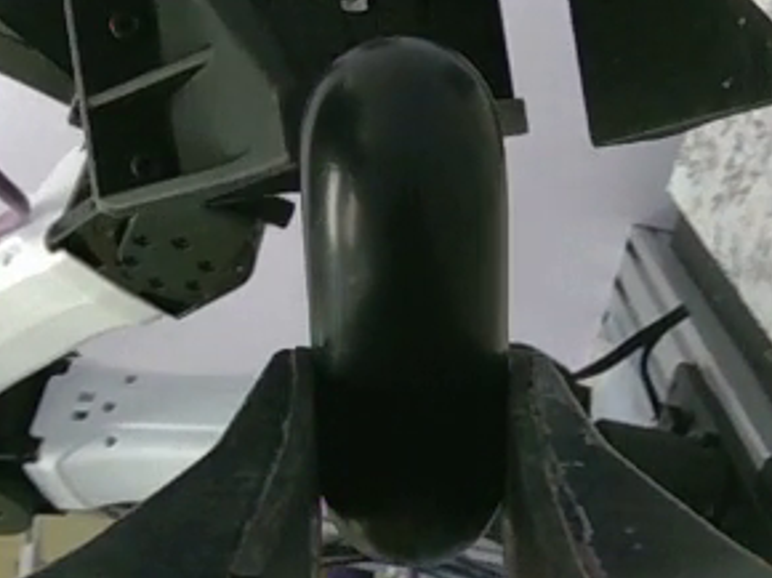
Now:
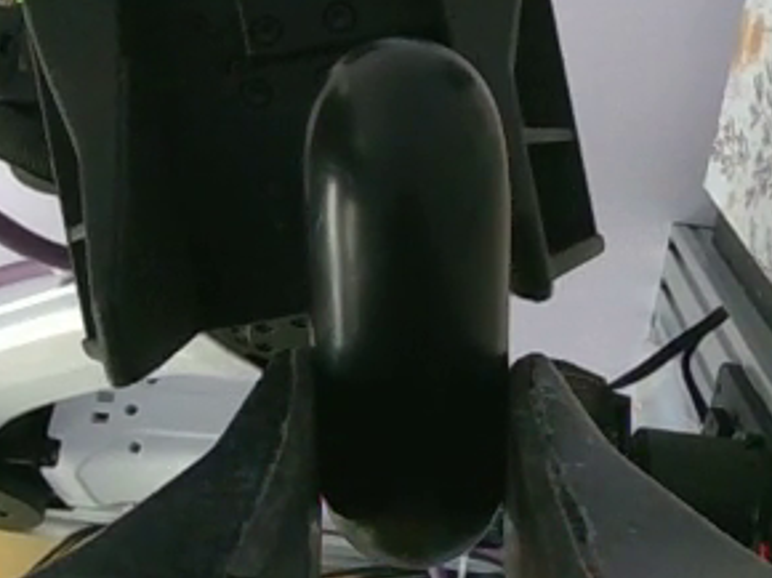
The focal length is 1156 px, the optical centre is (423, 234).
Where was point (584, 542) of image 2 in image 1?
on the gripper
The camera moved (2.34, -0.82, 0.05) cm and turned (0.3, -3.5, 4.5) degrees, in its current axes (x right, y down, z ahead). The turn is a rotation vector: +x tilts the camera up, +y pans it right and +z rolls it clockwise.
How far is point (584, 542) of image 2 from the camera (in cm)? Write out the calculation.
Same point in image 1: it moves with the camera, so can't triangulate
Depth by eye ≈ 8.5 cm
